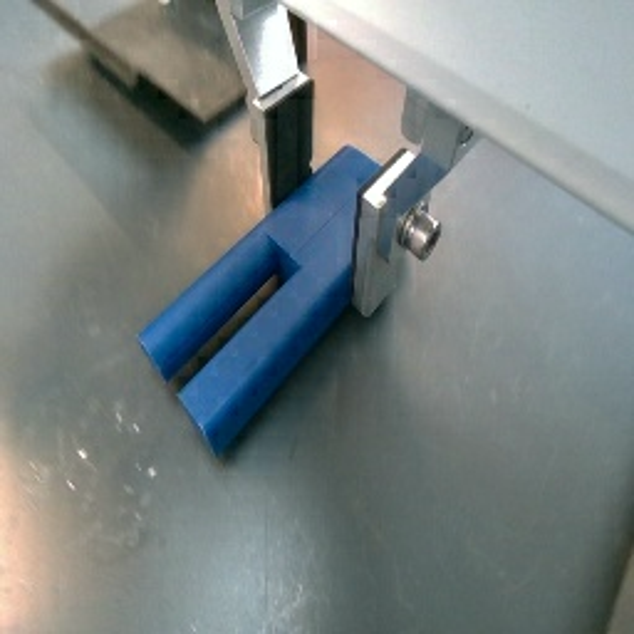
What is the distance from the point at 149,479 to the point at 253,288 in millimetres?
61

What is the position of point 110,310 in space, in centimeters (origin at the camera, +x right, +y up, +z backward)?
(-7.7, 0.2, -14.9)

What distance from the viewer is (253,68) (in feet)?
0.427

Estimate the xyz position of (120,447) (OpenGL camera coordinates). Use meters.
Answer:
(-0.061, -0.031, -0.124)

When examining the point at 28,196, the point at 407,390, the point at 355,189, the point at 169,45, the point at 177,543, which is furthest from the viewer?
the point at 169,45

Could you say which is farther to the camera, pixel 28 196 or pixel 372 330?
pixel 28 196

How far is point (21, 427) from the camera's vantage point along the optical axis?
0.420 ft

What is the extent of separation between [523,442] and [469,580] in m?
0.038

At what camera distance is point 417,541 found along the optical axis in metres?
0.109

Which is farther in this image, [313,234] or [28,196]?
[28,196]

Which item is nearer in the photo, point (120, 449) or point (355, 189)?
point (120, 449)

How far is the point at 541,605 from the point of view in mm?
101

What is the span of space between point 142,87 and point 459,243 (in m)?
0.186

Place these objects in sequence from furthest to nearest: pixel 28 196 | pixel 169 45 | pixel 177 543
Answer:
pixel 169 45 > pixel 28 196 > pixel 177 543

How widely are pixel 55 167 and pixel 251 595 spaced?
180 mm

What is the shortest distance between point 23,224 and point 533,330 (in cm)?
21.6

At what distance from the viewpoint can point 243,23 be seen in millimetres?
125

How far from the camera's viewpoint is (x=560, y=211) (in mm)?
167

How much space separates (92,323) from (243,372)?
69 millimetres

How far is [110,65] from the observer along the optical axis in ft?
0.537

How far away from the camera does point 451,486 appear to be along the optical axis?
0.379ft

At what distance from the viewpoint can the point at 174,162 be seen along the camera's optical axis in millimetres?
190

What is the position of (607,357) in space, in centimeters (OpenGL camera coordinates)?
(10.4, -1.1, -13.4)
